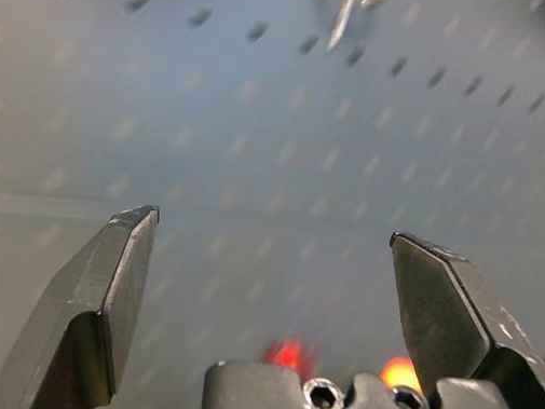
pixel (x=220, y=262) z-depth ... 20.1 cm
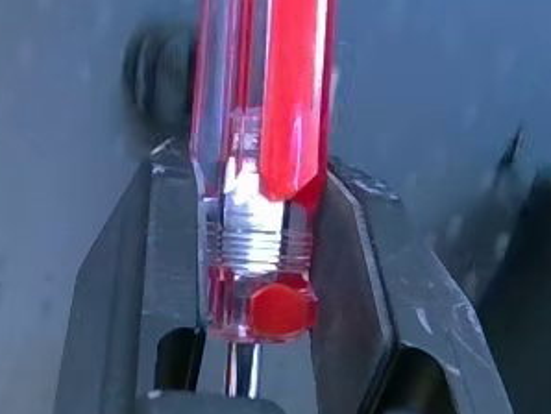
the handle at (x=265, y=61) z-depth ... 10.9 cm
